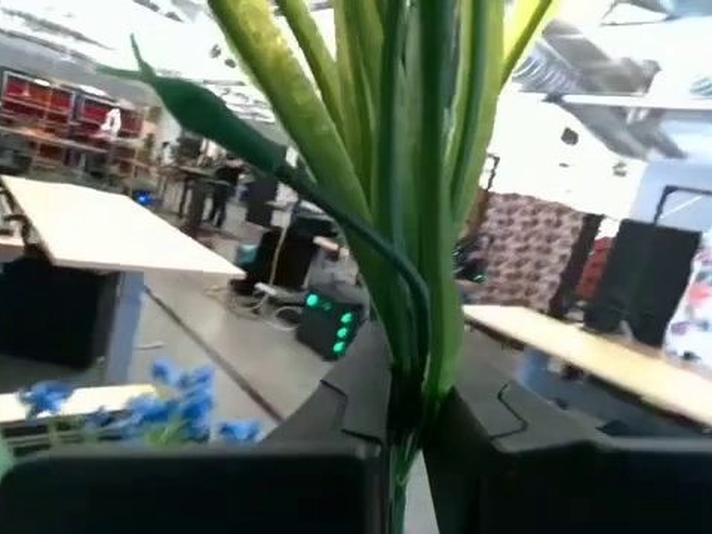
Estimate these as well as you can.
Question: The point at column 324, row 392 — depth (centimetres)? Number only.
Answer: 7.1

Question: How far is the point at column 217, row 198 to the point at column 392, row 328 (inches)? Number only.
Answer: 204.9

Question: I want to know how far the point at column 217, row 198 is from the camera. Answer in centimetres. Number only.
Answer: 502.7

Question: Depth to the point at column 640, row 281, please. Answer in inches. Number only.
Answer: 123.0

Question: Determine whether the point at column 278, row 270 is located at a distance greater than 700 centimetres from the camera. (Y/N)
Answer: N

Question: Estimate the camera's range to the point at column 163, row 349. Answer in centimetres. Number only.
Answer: 302.8

